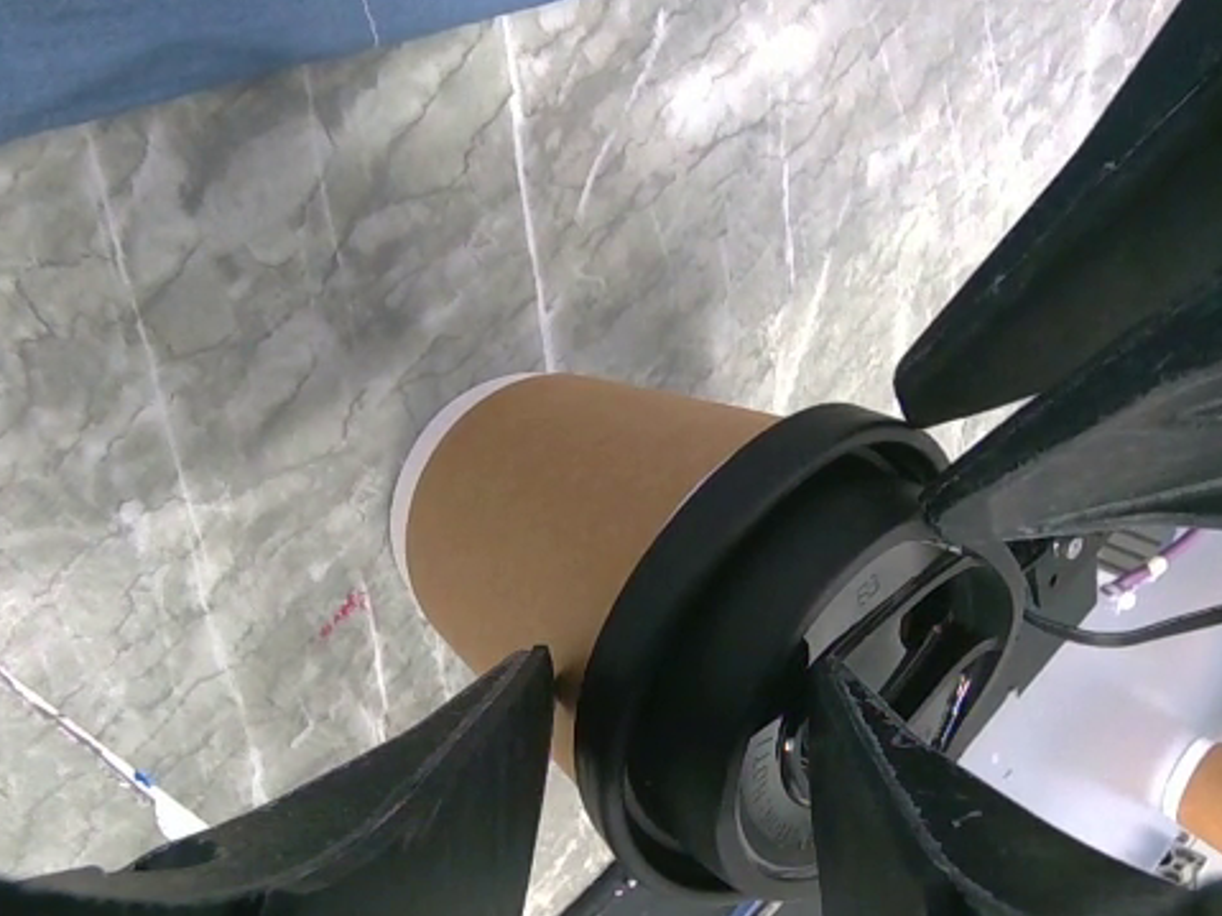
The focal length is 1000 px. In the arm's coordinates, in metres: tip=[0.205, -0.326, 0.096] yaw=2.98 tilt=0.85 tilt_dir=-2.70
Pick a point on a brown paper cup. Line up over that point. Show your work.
Brown paper cup: pixel (539, 488)
Where the gripper would land: (673, 678)
Offset right in the image ~ 0.003 m
Offset up in the image ~ 0.019 m
Image right, in the arm's axes = (cos(yaw), sin(yaw)) = (cos(2.98), sin(2.98)) = (-0.987, 0.161)
Image up, in the arm's axes = (-sin(yaw), cos(yaw)) = (-0.161, -0.987)
Move = offset right * image right + offset up * image up = 0.003 * (-0.987, 0.161) + 0.019 * (-0.161, -0.987) = (-0.006, -0.018) m
Target = tip + move = (0.205, -0.326) + (-0.006, -0.018) = (0.199, -0.344) m
Distance to move = sqrt((-0.006)**2 + (-0.018)**2) = 0.019 m
Lined up to begin with (within 0.02 m)? 0.019 < 0.02, so yes
